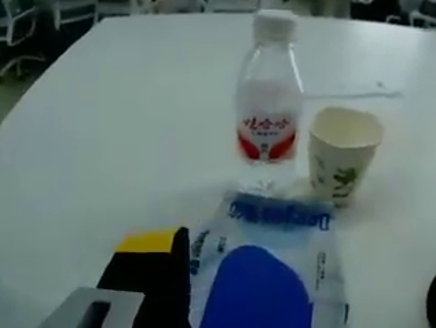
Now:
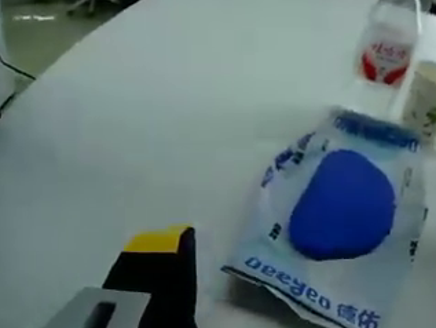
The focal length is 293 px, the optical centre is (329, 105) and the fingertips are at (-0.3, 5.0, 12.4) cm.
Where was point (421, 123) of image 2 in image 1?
[331, 187]
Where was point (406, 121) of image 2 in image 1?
[314, 189]
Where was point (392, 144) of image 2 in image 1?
[299, 224]
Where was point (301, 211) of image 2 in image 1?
out of view
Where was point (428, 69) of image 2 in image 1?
[325, 125]
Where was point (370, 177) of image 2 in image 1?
[277, 274]
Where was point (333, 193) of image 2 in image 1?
[239, 301]
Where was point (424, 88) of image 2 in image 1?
[322, 152]
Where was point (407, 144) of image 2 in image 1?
[317, 220]
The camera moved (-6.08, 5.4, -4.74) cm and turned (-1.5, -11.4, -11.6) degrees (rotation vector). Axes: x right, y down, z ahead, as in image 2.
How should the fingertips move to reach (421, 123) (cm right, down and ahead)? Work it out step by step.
Match in image 1: (331, 187)
Lens distortion: small
Corrected for the turn = (331, 187) rotated by (1.5, 11.4, 11.6) degrees = (373, 185)
Parallax in y = 185 - 123 = 62 px
Pixels from centre = 185 - 105 = 80 px
Depth = (focal length * move down - pixels from centre * move ahead) / parallax = (293 * 5.4 - 80 * (-4.74)) / 62 = (1582.2 - (-379.2)) / 62 = 1961.4 / 62 = 31.6 cm
Right of the camera ~ 10.4 cm
Down from the camera ~ 2.0 cm
Offset = (right, down, depth) - fingertips = (10.4, 2.0, 31.6) - (-0.3, 5.0, 12.4) = (10.7, -3.0, 19.2) cm
Between the fingers? no
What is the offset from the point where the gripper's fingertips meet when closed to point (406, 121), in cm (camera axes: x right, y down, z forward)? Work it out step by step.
Match in image 1: (314, 189)
Lens distortion: small
Corrected for the turn = (314, 189) rotated by (1.5, 11.4, 11.6) degrees = (356, 182)
Parallax in y = 182 - 121 = 61 px
Pixels from centre = 182 - 105 = 77 px
Depth = (focal length * move down - pixels from centre * move ahead) / parallax = (293 * 5.4 - 77 * (-4.74)) / 61 = (1582.2 - (-364.98)) / 61 = 1947.18 / 61 = 31.9 cm
Right of the camera ~ 8.6 cm
Down from the camera ~ 1.8 cm
Offset = (right, down, depth) - fingertips = (8.6, 1.8, 31.9) - (-0.3, 5.0, 12.4) = (8.9, -3.2, 19.5) cm
Between the fingers? no
